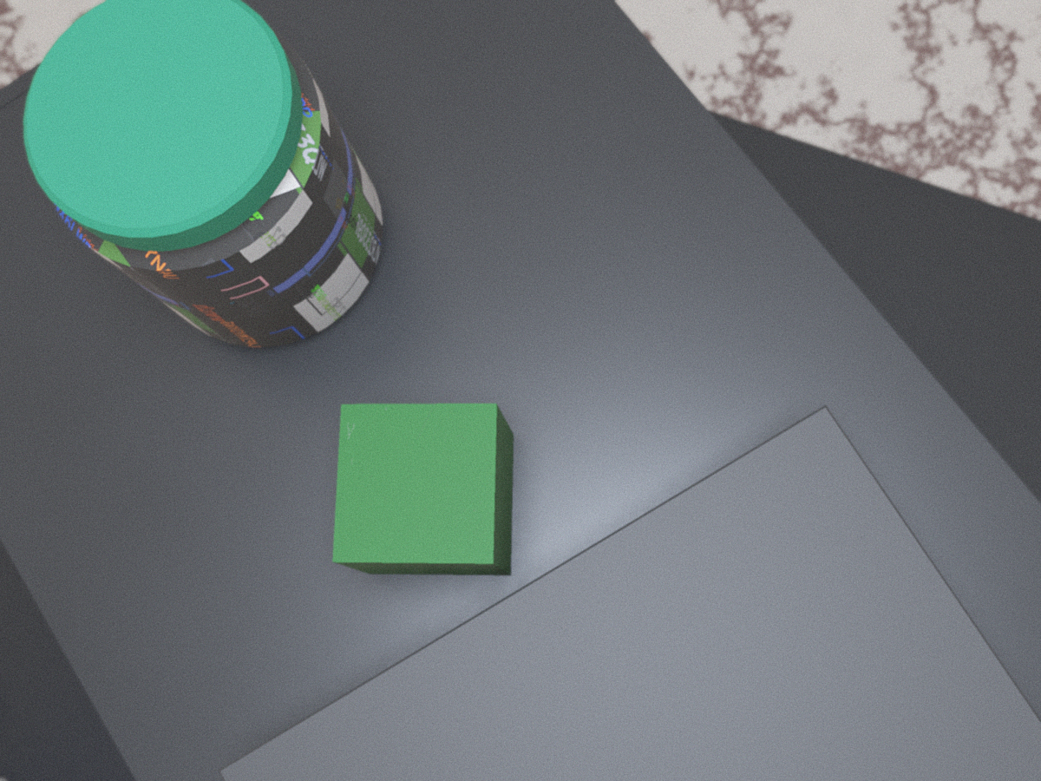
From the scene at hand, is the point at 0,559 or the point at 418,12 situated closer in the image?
the point at 418,12

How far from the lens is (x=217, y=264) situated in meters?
0.338

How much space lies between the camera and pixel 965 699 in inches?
13.13

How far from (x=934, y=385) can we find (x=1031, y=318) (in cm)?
35.3

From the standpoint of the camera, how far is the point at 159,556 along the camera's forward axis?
0.411 meters

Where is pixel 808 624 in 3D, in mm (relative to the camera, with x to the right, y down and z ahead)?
(86, 70, 343)

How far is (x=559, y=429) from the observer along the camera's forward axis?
40.7 centimetres

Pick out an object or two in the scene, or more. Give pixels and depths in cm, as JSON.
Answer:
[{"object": "jar", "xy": [205, 167], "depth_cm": 32.2}]

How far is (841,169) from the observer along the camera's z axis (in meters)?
0.738

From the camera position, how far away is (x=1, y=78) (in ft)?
5.600

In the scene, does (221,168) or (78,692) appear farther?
(78,692)

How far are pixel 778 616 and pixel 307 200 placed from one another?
18.9cm

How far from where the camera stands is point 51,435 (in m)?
0.426

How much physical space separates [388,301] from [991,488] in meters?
0.222

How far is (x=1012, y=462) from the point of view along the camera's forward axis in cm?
68.5

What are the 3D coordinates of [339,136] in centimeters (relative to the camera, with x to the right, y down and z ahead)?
(-5.8, -8.2, 36.9)

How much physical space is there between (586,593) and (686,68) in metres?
1.362

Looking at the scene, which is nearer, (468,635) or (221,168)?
(221,168)
